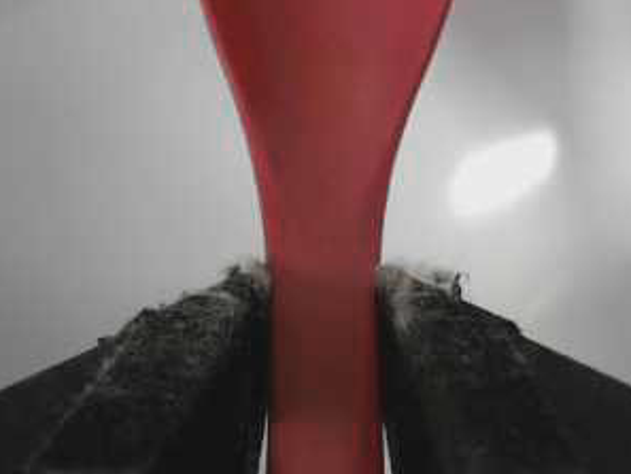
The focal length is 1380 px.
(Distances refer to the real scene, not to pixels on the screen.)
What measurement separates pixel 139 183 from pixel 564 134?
72 mm

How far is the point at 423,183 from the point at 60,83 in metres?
0.064

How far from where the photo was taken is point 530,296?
222 mm

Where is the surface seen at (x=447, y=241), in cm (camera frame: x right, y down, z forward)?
(2.2, 0.1, 23.4)

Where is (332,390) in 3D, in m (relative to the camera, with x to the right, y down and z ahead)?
(0.002, 0.018, 0.160)

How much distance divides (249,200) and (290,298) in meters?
0.077

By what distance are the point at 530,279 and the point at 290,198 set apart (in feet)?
0.226

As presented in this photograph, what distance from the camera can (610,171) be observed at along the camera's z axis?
216mm

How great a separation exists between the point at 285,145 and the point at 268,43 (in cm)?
1.4

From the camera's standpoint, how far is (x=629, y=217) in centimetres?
21.1

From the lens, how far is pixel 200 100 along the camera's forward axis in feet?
0.781

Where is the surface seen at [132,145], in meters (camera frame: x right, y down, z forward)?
(-0.031, -0.016, 0.238)

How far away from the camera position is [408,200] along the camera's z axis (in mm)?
236

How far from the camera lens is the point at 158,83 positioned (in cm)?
23.8

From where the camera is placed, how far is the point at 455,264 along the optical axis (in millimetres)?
232

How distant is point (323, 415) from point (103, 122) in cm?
9.6

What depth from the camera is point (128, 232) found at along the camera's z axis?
0.237m

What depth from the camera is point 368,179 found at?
0.169m
